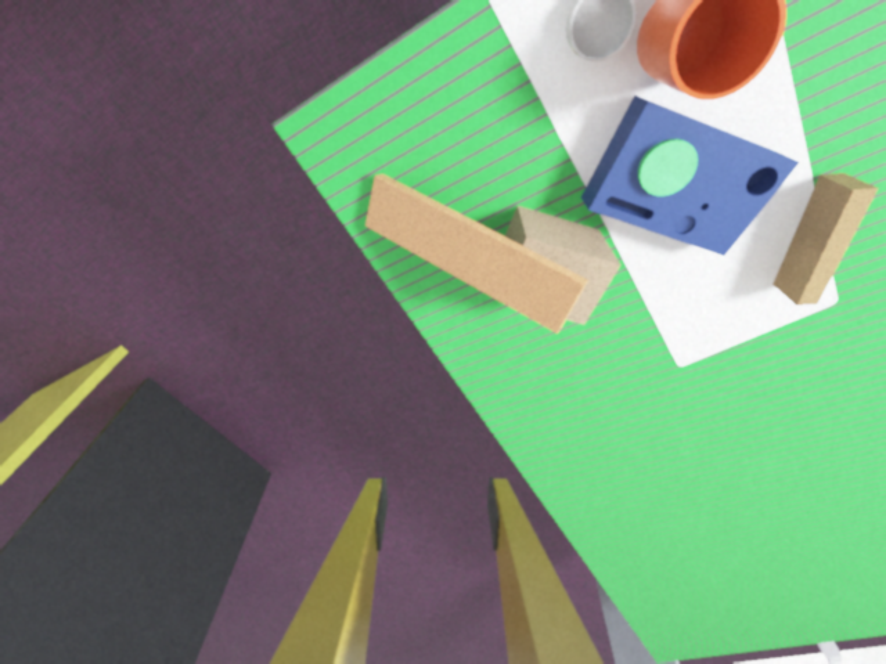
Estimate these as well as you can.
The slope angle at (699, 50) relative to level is 1°.
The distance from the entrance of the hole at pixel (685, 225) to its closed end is 5 millimetres.
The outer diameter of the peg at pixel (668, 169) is 54 millimetres.
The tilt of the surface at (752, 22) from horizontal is 89°.
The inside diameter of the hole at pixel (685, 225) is 22 millimetres.
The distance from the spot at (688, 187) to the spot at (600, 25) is 181 millimetres.
